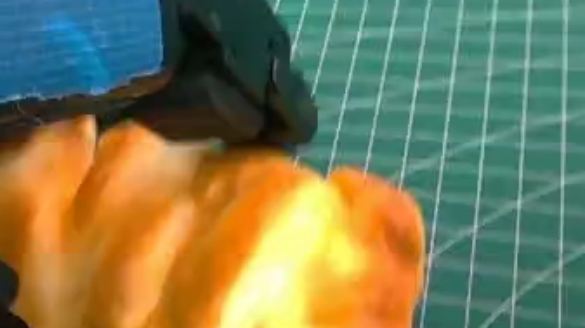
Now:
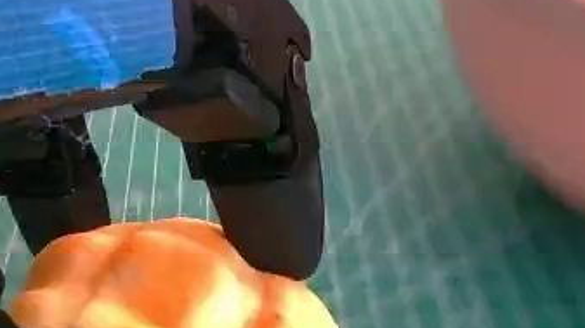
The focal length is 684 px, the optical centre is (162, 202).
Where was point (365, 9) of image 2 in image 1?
[559, 52]
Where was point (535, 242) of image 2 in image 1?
out of view
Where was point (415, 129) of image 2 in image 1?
out of view
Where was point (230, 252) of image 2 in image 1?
moved
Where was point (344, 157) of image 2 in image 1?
out of view
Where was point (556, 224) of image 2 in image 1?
out of view
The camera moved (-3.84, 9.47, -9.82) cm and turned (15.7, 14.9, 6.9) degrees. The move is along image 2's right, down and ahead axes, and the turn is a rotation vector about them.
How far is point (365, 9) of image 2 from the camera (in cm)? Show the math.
Match in image 1: (559, 52)
Lens distortion: small
With the camera's turn undone = (559, 52) rotated by (-15.7, -14.9, -6.9) degrees = (334, 217)
Disparity in y = 217 - 9 = 208 px
Pixels from centre = 217 - 202 = 15 px
Depth = (focal length × move down - pixels from centre × move ahead) / disparity = (684 × 9.47 - 15 × (-9.82)) / 208 = (6477.48 - (-147.3)) / 208 = 6624.78 / 208 = 31.8 cm
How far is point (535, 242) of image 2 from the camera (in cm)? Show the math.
Match in image 1: out of view, so can't triangulate
Depth by eye ≈ 20.4 cm
